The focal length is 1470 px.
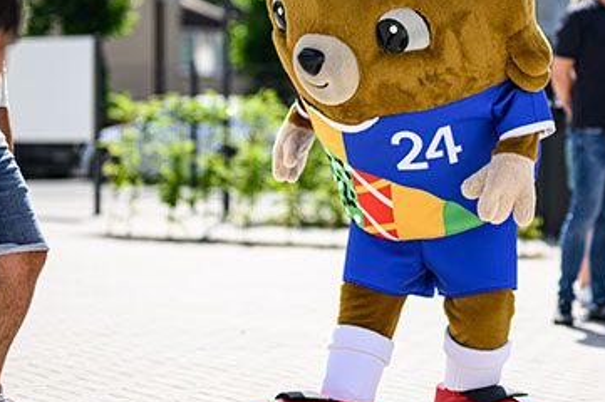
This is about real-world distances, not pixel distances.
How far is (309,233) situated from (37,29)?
75.4 feet

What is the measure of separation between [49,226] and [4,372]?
1062cm

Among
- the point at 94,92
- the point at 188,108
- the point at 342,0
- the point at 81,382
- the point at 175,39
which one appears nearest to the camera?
the point at 342,0

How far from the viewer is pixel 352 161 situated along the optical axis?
5807 mm

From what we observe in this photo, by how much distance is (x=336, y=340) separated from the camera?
5.82m

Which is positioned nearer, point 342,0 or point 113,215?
point 342,0

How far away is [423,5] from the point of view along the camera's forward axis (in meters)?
5.56

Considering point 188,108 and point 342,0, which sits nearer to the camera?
point 342,0

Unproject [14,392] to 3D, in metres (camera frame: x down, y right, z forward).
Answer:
(0.90, -1.36, 7.13)

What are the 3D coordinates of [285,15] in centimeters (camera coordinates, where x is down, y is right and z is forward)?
(-74, -7, 584)

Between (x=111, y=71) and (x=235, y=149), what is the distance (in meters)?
28.8

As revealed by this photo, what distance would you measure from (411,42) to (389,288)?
99 centimetres

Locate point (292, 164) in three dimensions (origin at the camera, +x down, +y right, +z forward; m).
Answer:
(-0.16, -0.04, 6.56)

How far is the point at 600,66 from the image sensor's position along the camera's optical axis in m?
9.45

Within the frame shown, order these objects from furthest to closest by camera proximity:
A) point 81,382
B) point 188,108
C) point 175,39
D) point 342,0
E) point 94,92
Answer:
point 175,39 > point 94,92 > point 188,108 > point 81,382 > point 342,0

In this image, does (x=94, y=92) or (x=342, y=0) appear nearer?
(x=342, y=0)

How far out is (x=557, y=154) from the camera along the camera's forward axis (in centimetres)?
1574

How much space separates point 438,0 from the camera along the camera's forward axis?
556cm

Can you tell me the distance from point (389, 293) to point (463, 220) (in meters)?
0.43

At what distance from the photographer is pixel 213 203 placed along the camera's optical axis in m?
20.8

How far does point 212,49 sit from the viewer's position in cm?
6348

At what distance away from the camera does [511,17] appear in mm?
5694

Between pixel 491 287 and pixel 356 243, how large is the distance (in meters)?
0.58
